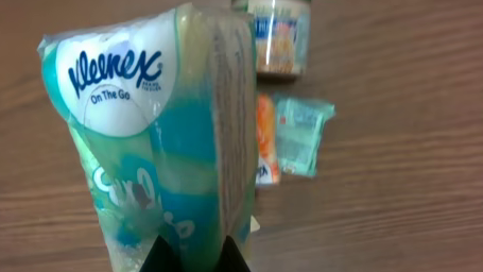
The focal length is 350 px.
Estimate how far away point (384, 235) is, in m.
0.341
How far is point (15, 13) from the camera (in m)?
0.346
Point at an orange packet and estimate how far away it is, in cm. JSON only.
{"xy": [269, 169], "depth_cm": 28.9}
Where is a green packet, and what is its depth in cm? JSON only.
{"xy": [305, 114], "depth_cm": 30.2}
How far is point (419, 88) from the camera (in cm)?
32.1
